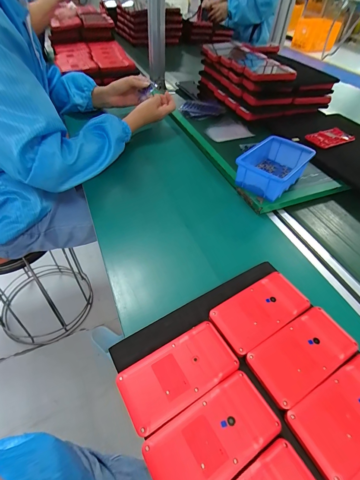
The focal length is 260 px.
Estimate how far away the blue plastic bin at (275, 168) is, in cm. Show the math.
Opposite edges: (239, 156), (295, 183)
Physical span ≈ 12.2 cm
Span in pixels = √((295 - 239)² + (183 - 156)²) = 62 px
Distance = focal length × physical span / span in pixels = 260 × 12.2 / 62 = 51.2 cm
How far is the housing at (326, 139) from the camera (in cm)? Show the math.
Opposite edges: (304, 137), (354, 139)
Physical span ≈ 12.3 cm
Span in pixels = √((354 - 304)² + (139 - 137)²) = 50 px
Distance = focal length × physical span / span in pixels = 260 × 12.3 / 50 = 64.0 cm
